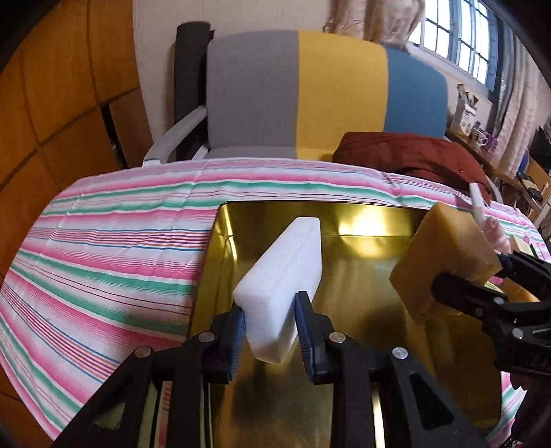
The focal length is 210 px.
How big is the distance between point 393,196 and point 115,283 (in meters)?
0.437

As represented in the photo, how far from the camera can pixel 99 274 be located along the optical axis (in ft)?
0.706

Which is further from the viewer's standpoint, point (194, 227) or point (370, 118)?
point (370, 118)

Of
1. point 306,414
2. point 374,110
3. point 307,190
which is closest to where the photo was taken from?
point 306,414

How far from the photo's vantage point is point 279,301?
0.099 metres

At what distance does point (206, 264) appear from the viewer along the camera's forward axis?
0.164 m

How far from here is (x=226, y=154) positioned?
808 millimetres

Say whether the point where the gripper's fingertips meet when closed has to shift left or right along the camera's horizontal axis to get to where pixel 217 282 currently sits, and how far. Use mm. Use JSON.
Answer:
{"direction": "left", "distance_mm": 50}

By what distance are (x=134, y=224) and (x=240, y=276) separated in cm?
19.5

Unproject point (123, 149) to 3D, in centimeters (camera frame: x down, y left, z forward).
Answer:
(-47.4, 76.5, 82.7)

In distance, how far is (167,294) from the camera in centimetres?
20.5

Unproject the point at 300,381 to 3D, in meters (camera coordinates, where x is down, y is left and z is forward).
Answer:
(0.119, -0.025, 0.149)

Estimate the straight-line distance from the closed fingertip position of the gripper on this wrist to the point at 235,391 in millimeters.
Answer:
97

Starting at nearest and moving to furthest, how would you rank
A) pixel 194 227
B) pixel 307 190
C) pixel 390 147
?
pixel 194 227 < pixel 307 190 < pixel 390 147

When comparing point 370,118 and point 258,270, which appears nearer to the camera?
point 258,270

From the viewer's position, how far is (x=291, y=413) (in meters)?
0.131

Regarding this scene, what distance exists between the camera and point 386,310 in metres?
0.187

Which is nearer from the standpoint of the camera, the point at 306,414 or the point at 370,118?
the point at 306,414

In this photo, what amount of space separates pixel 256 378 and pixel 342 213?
0.620ft

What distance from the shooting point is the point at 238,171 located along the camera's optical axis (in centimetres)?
34.5

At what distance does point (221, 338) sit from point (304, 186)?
0.276m

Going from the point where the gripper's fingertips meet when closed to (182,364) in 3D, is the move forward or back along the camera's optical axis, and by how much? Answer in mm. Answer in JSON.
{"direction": "back", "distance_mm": 71}

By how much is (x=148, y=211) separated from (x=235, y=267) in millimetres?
183

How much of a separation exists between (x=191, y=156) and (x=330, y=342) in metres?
1.040

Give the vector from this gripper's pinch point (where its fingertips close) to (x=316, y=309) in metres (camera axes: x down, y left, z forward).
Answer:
(0.030, -0.044, 0.062)

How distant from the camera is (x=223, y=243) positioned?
21.6 centimetres

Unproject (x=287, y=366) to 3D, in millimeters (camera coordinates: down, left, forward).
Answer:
(107, -14, 158)
